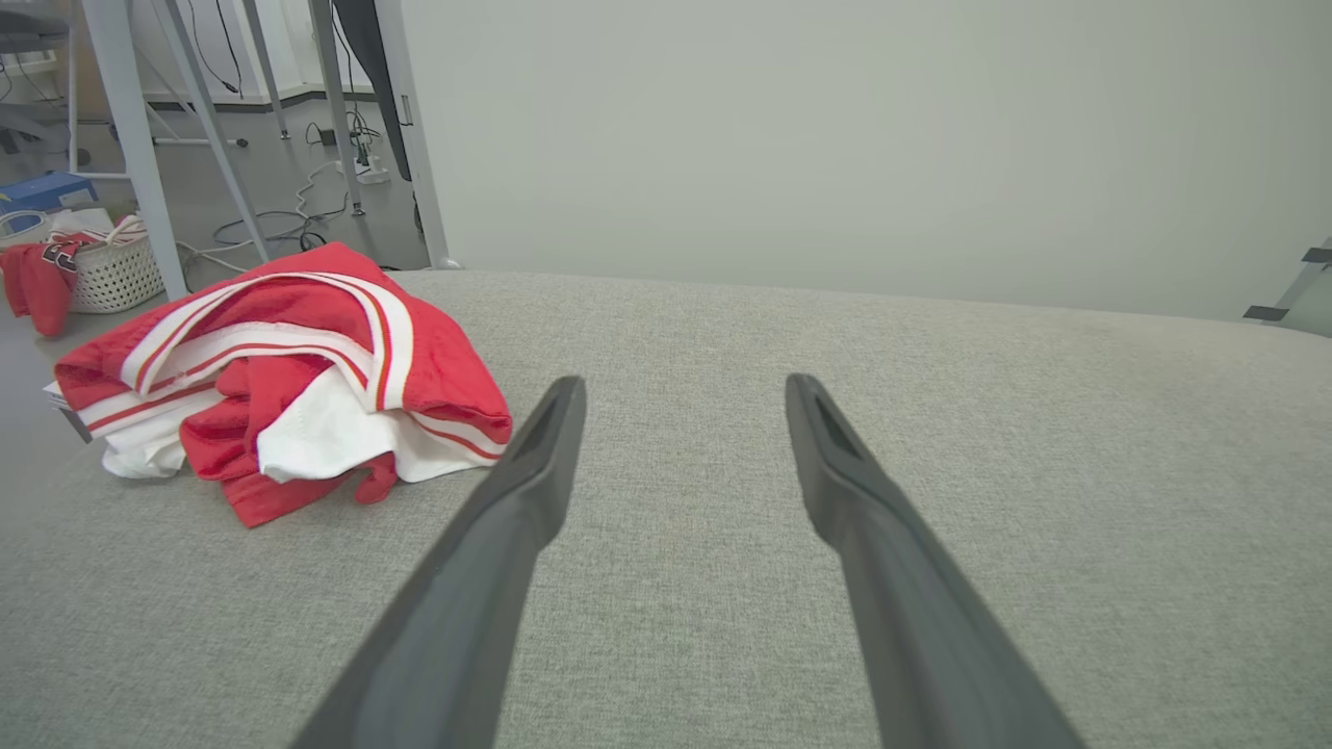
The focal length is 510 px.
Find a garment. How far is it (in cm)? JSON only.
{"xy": [298, 372], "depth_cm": 23.3}
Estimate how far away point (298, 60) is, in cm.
260.3
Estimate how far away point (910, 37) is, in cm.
51.6
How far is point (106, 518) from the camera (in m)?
0.230
